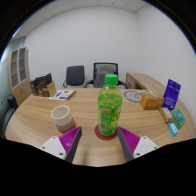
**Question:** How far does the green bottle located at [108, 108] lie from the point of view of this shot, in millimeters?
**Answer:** 174

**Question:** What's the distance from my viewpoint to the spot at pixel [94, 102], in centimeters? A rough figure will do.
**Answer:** 43

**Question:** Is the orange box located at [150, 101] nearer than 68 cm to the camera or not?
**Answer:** yes

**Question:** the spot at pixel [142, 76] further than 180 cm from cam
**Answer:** no

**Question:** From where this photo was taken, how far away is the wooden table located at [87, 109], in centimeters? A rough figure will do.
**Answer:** 38

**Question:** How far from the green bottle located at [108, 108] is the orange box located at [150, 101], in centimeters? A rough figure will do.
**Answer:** 30

